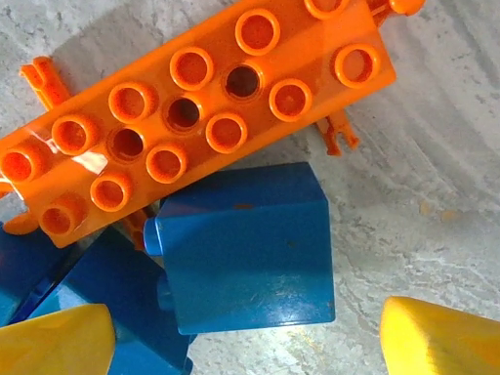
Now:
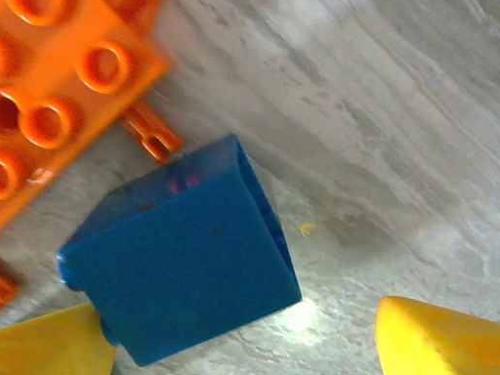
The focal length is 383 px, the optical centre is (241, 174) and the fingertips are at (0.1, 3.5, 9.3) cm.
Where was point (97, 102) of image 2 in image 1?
[332, 92]
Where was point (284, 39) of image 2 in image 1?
[476, 41]
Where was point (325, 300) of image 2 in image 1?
[445, 285]
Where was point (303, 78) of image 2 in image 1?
[482, 78]
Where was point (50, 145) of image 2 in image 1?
[285, 118]
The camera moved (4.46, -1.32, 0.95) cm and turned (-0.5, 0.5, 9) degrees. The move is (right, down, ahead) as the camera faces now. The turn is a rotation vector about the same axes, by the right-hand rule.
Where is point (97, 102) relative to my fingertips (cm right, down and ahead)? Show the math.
In image 1: (332, 92)
Lens distortion: small
With the camera's turn undone = (332, 92) rotated by (0.5, -0.5, -9) degrees = (314, 76)
Shift in x = 314 - 97 = 217 px
Pixels from centre = 314 - 241 = 73 px
Depth = (focal length · move right - pixels from centre · move ahead) / shift = (383 · 4.46 - 73 · 0.95) / 217 = (1708.18 - 69.35) / 217 = 1638.83 / 217 = 7.6 cm
Right of the camera = (x - centre x) · depth / focal length = (97 - 241) · 7.6 / 383 = -2.9 cm
Down from the camera = (y - centre y) · depth / focal length = (102 - 174) · 7.6 / 383 = -1.4 cm
From the fingertips = (right, down, depth) - fingertips = (-2.9, -1.4, 7.6) - (0.1, 3.5, 9.3) = (-3.0, -4.9, -1.7) cm
Would the fingertips close on that exact spot? no
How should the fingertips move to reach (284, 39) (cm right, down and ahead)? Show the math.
In image 1: (476, 41)
Lens distortion: small
With the camera's turn undone = (476, 41) rotated by (0.5, -0.5, -9) degrees = (448, 3)
Shift in x = 448 - 284 = 164 px
Pixels from centre = 448 - 241 = 207 px
Depth = (focal length · move right - pixels from centre · move ahead) / shift = (383 · 4.46 - 207 · 0.95) / 164 = (1708.18 - 196.65) / 164 = 1511.53 / 164 = 9.2 cm
Right of the camera = (x - centre x) · depth / focal length = (284 - 241) · 9.2 / 383 = 1.0 cm
Down from the camera = (y - centre y) · depth / focal length = (39 - 174) · 9.2 / 383 = -3.2 cm
From the fingertips = (right, down, depth) - fingertips = (1.0, -3.2, 9.2) - (0.1, 3.5, 9.3) = (0.9, -6.7, -0.1) cm
Would the fingertips close on that exact spot? no
